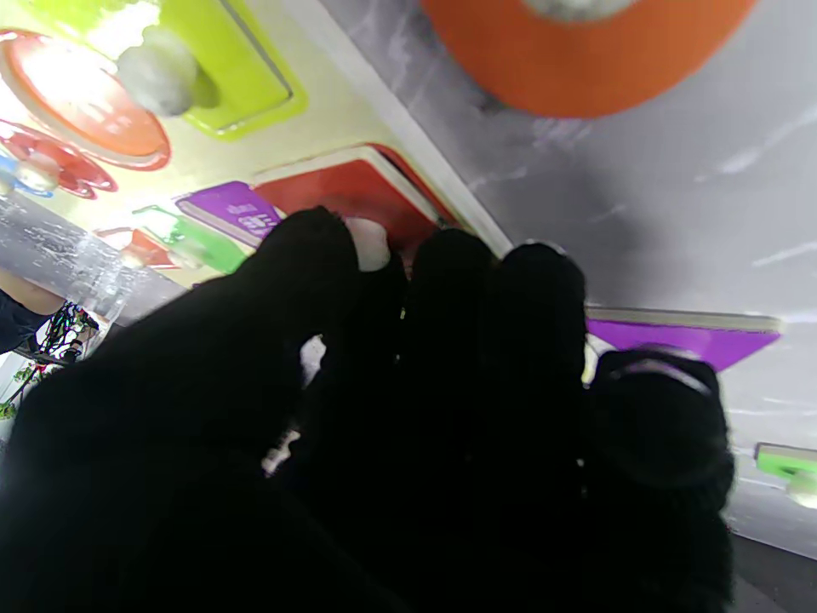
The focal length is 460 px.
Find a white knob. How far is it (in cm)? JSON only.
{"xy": [157, 65], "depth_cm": 8.1}
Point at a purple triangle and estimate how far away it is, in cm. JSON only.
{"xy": [722, 346], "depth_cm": 10.7}
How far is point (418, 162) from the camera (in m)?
0.091
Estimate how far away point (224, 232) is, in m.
0.163
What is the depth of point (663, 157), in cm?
7.1
